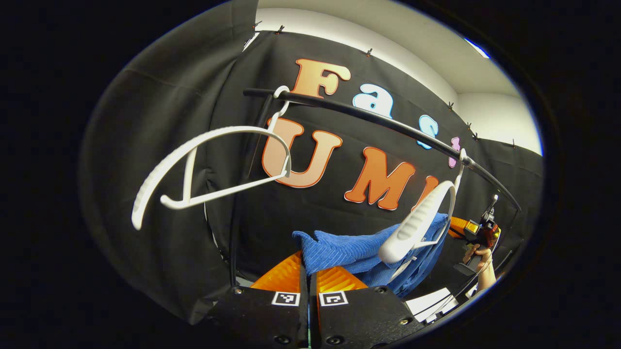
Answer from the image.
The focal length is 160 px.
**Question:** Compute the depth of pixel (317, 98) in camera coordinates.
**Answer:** 20.5 cm.

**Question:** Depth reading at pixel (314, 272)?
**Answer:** 9.6 cm.

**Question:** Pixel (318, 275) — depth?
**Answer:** 9.4 cm.

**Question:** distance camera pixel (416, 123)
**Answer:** 66.5 cm.

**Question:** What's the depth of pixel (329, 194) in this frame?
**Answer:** 69.3 cm.

